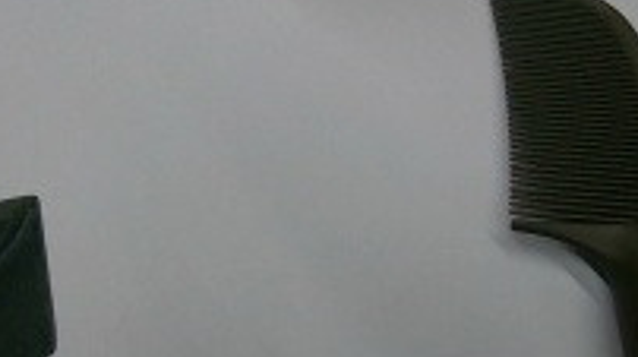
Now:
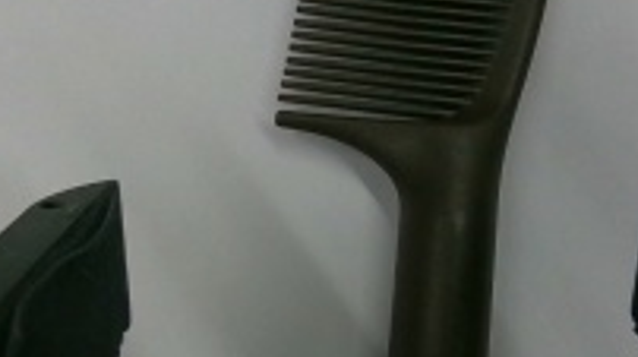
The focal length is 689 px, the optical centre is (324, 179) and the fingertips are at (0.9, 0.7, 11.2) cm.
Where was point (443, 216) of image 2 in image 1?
out of view
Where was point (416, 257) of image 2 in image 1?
[635, 315]
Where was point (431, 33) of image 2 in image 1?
[602, 165]
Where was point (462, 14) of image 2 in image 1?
[620, 149]
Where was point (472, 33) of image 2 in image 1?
[630, 162]
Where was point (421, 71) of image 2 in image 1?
[602, 190]
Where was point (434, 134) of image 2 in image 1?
[625, 228]
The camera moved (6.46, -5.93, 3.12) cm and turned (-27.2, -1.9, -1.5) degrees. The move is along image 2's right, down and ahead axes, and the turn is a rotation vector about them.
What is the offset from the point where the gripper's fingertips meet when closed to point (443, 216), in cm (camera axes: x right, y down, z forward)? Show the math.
Match in image 1: out of view, so can't triangulate
Depth by eye ~ 13.0 cm
Right of the camera = (x - centre x) * depth / focal length = (443 - 324) * 13.0 / 689 = 2.2 cm
Down from the camera = (y - centre y) * depth / focal length = (216 - 179) * 13.0 / 689 = 0.7 cm
From the fingertips = (right, down, depth) - fingertips = (2.2, 0.7, 13.0) - (0.9, 0.7, 11.2) = (1.3, 0.0, 1.8) cm
Between the fingers? no
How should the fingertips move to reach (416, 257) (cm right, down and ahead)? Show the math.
Match in image 1: (635, 315)
Lens distortion: small
Corrected for the turn = (635, 315) rotated by (27.2, 1.9, 1.5) degrees = (670, -11)
Parallax in y = -11 - 257 = -268 px
Pixels from centre = -11 - 179 = -190 px
Depth = (focal length * move down - pixels from centre * move ahead) / parallax = (689 * (-5.93) - (-190) * 3.12) / (-268) = (-4085.77 - (-592.8)) / (-268) = -3492.97 / (-268) = 13.0 cm
Right of the camera = (x - centre x) * depth / focal length = (416 - 324) * 13.0 / 689 = 1.7 cm
Down from the camera = (y - centre y) * depth / focal length = (257 - 179) * 13.0 / 689 = 1.5 cm
From the fingertips = (right, down, depth) - fingertips = (1.7, 1.5, 13.0) - (0.9, 0.7, 11.2) = (0.8, 0.8, 1.8) cm
Between the fingers? no
